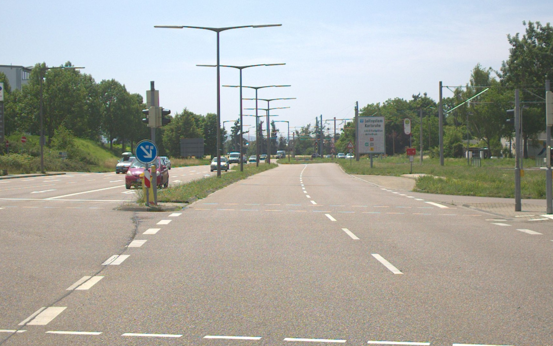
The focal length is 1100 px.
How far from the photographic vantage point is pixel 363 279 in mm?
13597

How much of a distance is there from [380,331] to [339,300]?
205cm

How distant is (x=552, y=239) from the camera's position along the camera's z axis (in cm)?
2044

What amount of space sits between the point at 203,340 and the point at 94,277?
509 centimetres

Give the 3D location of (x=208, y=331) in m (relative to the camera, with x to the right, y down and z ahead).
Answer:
(-0.59, 1.37, 9.61)

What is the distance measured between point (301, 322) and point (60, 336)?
2.21 metres

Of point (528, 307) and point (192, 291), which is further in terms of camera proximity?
point (192, 291)

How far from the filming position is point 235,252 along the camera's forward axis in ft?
57.8

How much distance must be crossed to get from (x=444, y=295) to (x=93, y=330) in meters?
4.24

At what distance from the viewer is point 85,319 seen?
1037 cm

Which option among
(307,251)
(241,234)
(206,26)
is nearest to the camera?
(307,251)

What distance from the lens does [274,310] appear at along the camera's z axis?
1090 centimetres

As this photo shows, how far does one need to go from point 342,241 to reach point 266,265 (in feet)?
14.8

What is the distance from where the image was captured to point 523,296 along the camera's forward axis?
483 inches

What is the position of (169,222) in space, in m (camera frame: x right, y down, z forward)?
(-2.41, 1.11, 24.80)

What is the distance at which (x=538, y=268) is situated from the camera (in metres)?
15.3

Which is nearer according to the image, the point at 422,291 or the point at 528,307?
the point at 528,307

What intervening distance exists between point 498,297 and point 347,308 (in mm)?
1995

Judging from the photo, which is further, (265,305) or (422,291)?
(422,291)

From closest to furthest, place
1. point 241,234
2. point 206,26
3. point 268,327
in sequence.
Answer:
point 268,327
point 241,234
point 206,26

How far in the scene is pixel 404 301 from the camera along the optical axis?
11606 millimetres

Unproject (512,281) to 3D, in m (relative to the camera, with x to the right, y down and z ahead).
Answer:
(2.89, 1.32, 13.50)

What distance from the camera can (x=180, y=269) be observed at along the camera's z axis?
14817 millimetres
